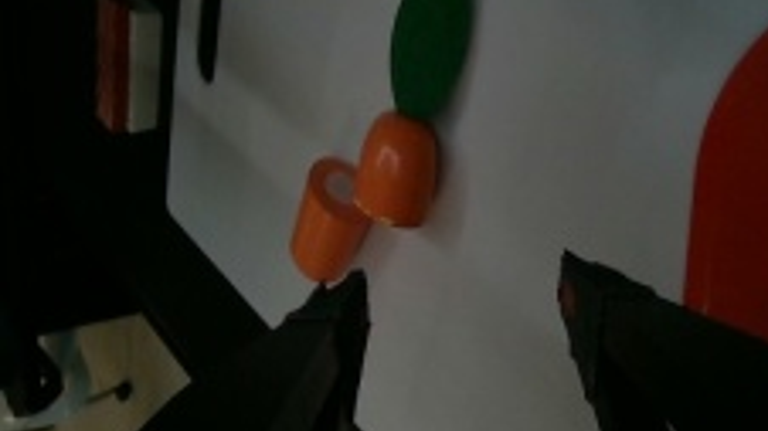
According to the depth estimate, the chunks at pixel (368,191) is 10 inches from the camera.
